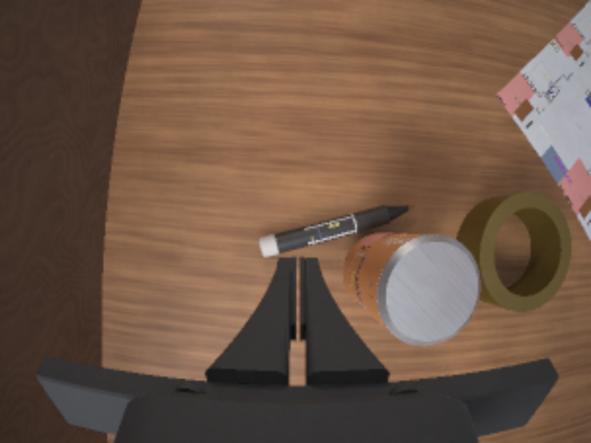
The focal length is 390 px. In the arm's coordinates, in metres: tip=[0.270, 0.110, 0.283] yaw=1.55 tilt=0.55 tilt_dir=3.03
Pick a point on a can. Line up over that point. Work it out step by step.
Can: pixel (414, 283)
Going straight down, the gripper lands at: (284, 240)
Error right in the image: about 0.070 m
Error up in the image: about -0.022 m
Image right, in the arm's axes = (cos(yaw), sin(yaw)) = (cos(1.55), sin(1.55)) = (0.021, 1.000)
Image up, in the arm's axes = (-sin(yaw), cos(yaw)) = (-1.000, 0.021)
Move = error right * image right + error up * image up = 0.070 * (0.021, 1.000) + (-0.022) * (-1.000, 0.021) = (0.023, 0.070) m
Target = tip + move = (0.270, 0.110) + (0.023, 0.070) = (0.293, 0.180) m
Length of the move = sqrt(0.023^2 + 0.070^2) = 0.074 m
Already lined up (within 0.02 m)? 0.074 >= 0.02, so no
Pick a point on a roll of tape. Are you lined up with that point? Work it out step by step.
Roll of tape: pixel (543, 248)
Going straight down, the gripper lands at: (284, 240)
Error right in the image: about 0.244 m
Error up in the image: about -0.016 m
Image right, in the arm's axes = (cos(yaw), sin(yaw)) = (cos(1.55), sin(1.55)) = (0.021, 1.000)
Image up, in the arm's axes = (-sin(yaw), cos(yaw)) = (-1.000, 0.021)
Move = error right * image right + error up * image up = 0.244 * (0.021, 1.000) + (-0.016) * (-1.000, 0.021) = (0.021, 0.244) m
Target = tip + move = (0.270, 0.110) + (0.021, 0.244) = (0.291, 0.354) m
Length of the move = sqrt(0.021^2 + 0.244^2) = 0.245 m
Lined up (within 0.02 m)? 0.245 >= 0.02, so no
